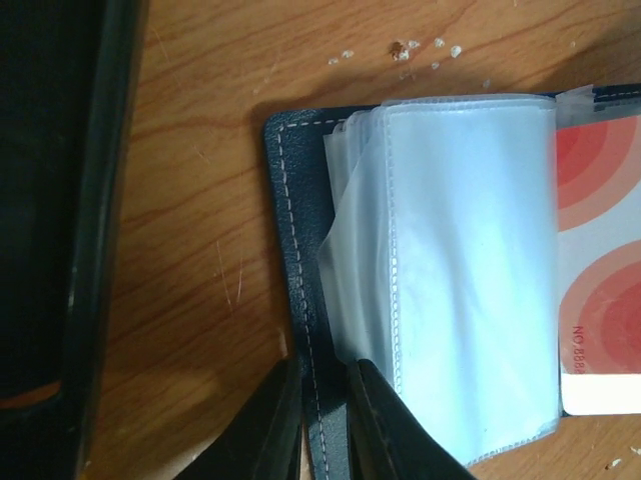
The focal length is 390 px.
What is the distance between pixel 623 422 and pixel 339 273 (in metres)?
0.14

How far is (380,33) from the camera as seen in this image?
96 millimetres

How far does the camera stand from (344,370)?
9.7cm

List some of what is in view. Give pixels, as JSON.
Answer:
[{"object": "clear sleeves", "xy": [471, 251]}]

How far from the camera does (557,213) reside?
0.11 meters

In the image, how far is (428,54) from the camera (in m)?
0.10

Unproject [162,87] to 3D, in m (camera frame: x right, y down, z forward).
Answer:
(-0.032, -0.032, 0.080)

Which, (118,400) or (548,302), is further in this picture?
(548,302)

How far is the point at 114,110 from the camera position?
0.252 ft

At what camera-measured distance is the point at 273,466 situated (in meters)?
0.07

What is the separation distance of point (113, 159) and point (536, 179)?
0.10 metres

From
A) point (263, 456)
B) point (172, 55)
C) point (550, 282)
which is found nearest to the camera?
point (263, 456)

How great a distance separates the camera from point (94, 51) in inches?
2.94

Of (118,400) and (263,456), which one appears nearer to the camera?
(263,456)

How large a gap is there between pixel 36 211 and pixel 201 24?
50 mm

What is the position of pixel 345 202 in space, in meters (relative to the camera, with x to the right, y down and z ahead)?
(0.006, -0.009, 0.089)

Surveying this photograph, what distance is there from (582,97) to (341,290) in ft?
0.30

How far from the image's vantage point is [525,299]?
4.03 inches
